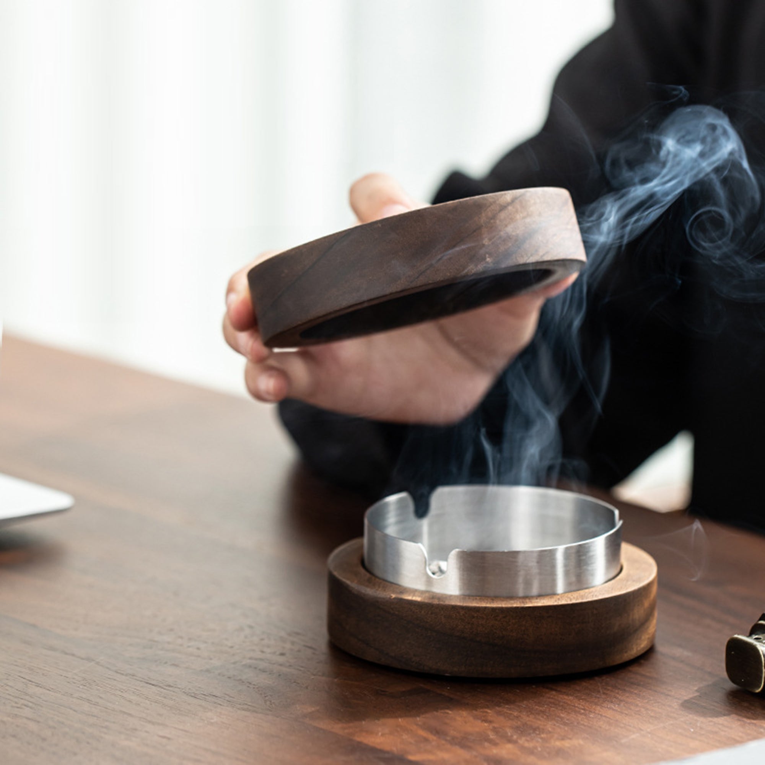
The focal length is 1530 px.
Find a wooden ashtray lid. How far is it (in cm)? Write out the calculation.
Position in the image: (415, 266)
Edges: (254, 307), (576, 225)
Size in pixels = sqrt((576 - 254)^2 + (307 - 225)^2) = 332 px
True size ≈ 11.8 cm
Depth = focal length * true size / size in pixels = 1530 * 11.8 / 332 = 54.4 cm
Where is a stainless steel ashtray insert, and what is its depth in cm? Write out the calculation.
Position in the image: (492, 541)
Edges: (364, 541), (619, 541)
Size in pixels = 619 - 364 = 255 px
True size ≈ 9.8 cm
Depth = focal length * true size / size in pixels = 1530 * 9.8 / 255 = 58.8 cm
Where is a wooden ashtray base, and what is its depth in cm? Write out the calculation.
Position in the image: (492, 622)
Edges: (329, 620), (653, 625)
Size in pixels = sqrt((653 - 329)^2 + (625 - 620)^2) = 324 px
True size ≈ 11.2 cm
Depth = focal length * true size / size in pixels = 1530 * 11.2 / 324 = 52.9 cm
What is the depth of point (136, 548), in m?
0.656
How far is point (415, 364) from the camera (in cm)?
77.5
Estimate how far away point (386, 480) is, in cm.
75.7
